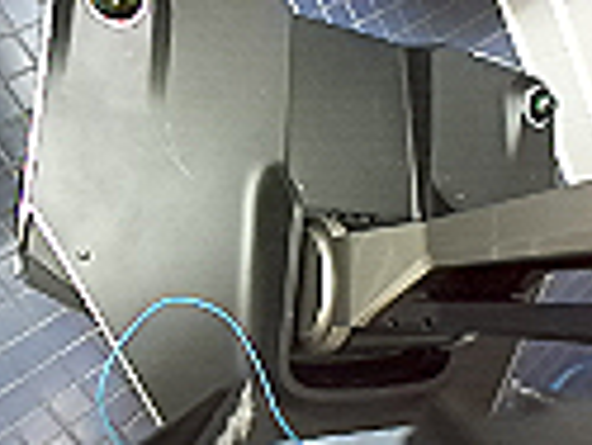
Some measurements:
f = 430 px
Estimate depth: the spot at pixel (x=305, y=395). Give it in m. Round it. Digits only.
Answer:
0.40
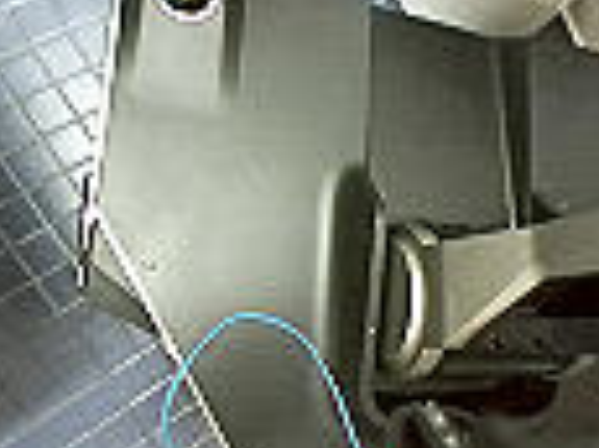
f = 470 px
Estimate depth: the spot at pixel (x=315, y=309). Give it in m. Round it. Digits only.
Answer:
0.40
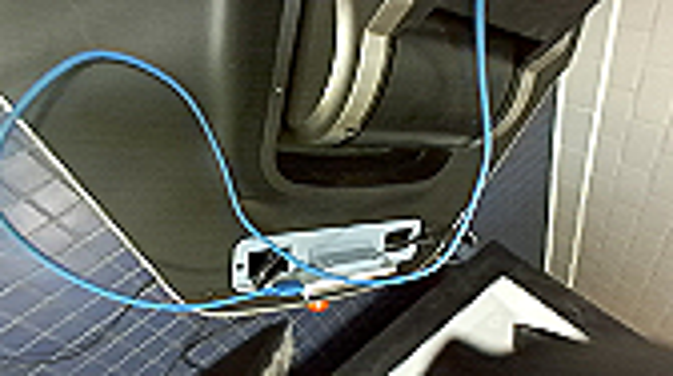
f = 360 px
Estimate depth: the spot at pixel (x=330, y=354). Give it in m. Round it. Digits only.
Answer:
1.07
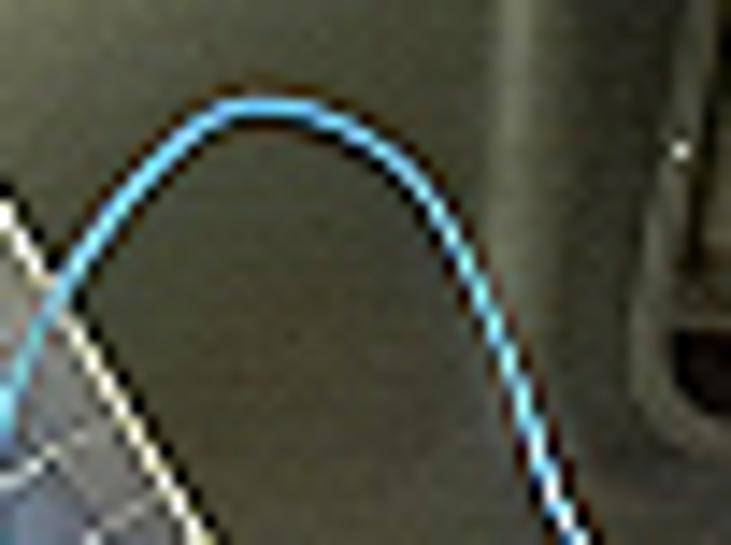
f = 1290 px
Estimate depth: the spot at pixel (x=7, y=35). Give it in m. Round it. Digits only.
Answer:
0.27
